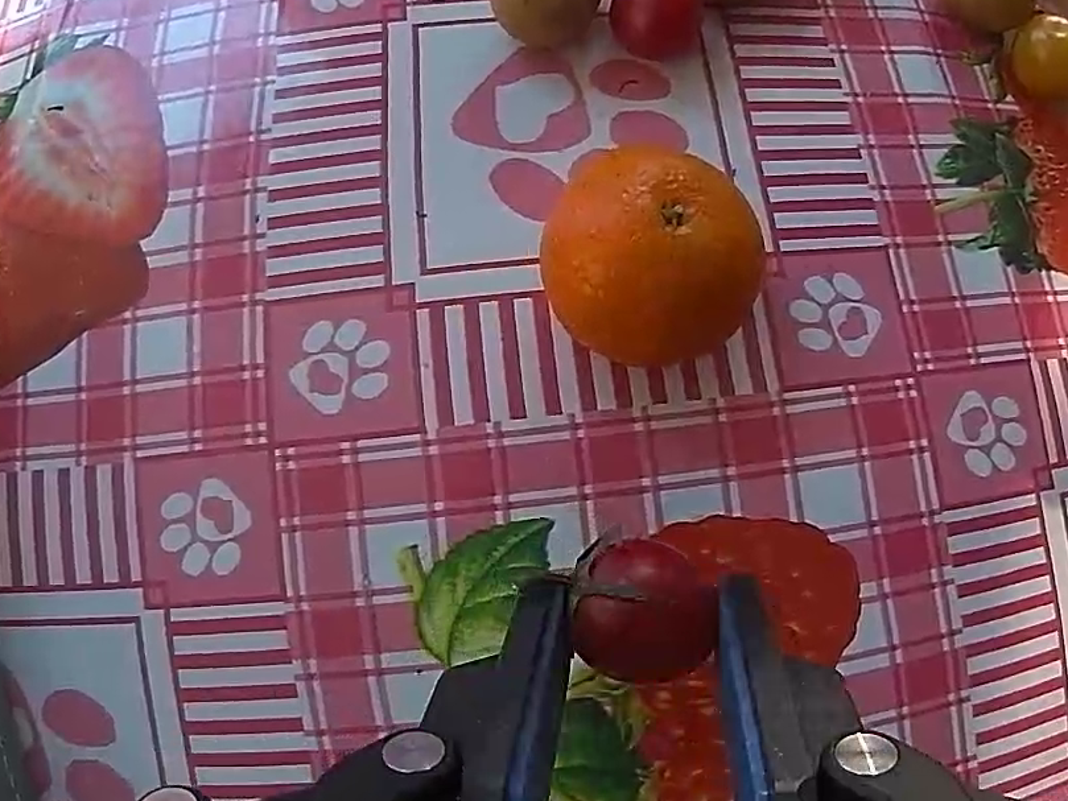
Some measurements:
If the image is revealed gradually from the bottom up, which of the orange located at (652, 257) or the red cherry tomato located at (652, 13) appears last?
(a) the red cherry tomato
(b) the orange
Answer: (a)
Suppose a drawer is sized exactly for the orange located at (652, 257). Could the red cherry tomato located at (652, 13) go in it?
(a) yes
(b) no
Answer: (a)
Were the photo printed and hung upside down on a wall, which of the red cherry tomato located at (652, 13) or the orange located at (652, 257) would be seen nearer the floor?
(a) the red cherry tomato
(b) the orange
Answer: (a)
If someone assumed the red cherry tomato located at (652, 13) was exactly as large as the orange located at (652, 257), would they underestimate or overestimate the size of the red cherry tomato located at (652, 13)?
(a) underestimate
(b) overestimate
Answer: (b)
